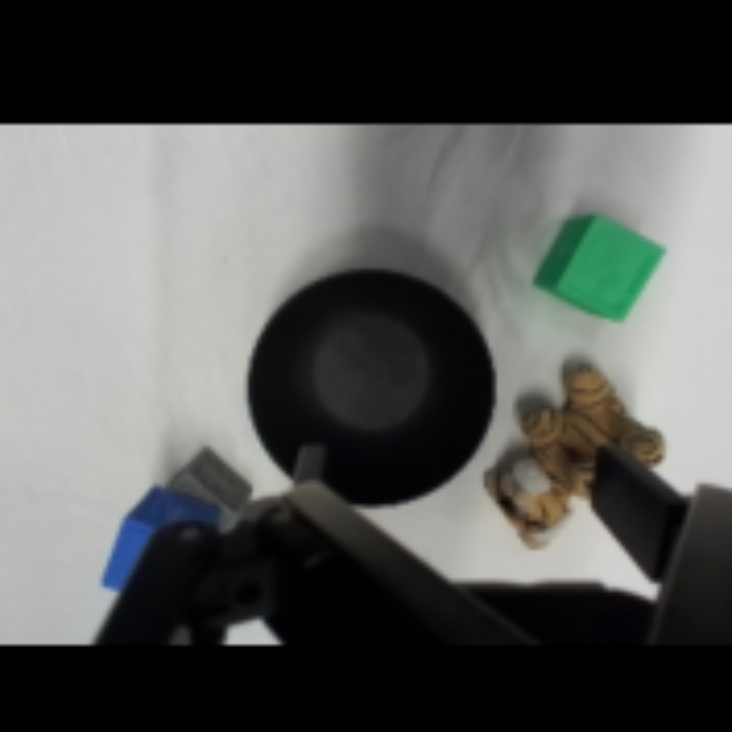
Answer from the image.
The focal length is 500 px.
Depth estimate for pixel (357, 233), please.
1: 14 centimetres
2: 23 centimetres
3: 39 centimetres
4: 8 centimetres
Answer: 3
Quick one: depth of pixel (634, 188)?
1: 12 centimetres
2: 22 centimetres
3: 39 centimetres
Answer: 3
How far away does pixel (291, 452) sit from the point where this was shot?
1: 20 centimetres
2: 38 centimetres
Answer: 2
